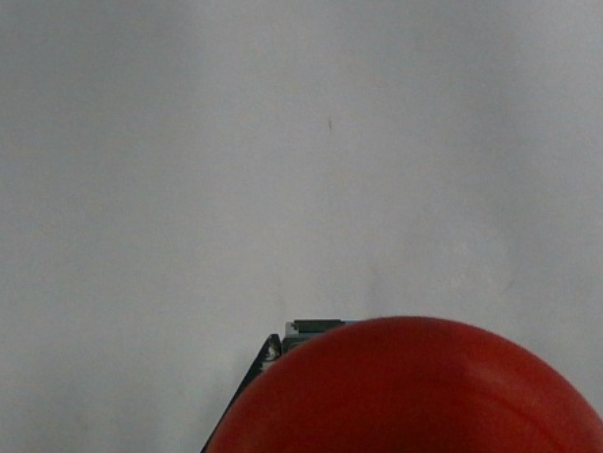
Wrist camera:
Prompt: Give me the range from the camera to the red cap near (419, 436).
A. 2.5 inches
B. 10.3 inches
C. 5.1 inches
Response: A.

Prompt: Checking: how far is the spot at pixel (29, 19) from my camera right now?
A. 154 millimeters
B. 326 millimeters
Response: A.

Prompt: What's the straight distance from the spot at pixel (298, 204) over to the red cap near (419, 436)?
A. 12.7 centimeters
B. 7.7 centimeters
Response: B.

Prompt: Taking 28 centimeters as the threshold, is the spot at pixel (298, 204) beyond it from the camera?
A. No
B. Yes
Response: A.

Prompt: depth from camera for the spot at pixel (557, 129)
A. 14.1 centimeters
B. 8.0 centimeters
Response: A.

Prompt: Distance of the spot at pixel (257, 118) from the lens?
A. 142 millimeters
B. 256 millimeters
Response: A.

